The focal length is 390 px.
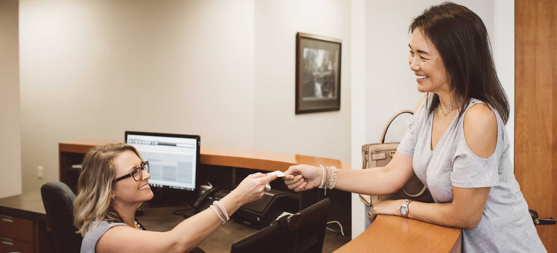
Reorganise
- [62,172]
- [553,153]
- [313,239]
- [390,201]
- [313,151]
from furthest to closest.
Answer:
[313,151] → [62,172] → [553,153] → [390,201] → [313,239]

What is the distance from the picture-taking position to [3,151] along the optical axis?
374 cm

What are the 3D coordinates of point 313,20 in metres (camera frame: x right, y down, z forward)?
(0.44, -1.33, 4.89)

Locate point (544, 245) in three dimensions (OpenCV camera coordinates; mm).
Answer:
(1454, 647, 2121)

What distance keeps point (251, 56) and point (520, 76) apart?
2632mm

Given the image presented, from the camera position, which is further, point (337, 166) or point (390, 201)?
point (337, 166)

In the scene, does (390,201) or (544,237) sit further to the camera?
(544,237)

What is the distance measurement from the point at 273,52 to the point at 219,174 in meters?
2.01

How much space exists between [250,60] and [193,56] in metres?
0.74

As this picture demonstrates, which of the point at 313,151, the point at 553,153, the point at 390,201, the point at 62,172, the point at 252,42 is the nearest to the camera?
the point at 390,201

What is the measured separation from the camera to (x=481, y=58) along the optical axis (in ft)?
4.04

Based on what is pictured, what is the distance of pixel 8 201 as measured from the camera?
277 centimetres

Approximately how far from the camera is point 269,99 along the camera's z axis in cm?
436

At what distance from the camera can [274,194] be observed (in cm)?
224

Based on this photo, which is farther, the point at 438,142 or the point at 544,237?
the point at 544,237

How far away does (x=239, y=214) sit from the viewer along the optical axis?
7.43ft

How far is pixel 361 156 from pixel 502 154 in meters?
0.82

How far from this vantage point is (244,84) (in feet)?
13.8

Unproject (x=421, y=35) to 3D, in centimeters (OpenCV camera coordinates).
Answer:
(48, -31, 131)

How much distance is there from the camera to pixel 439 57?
127cm

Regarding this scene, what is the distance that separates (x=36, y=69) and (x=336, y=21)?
13.8 feet

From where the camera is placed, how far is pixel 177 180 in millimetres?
2607

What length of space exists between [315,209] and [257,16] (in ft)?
10.9
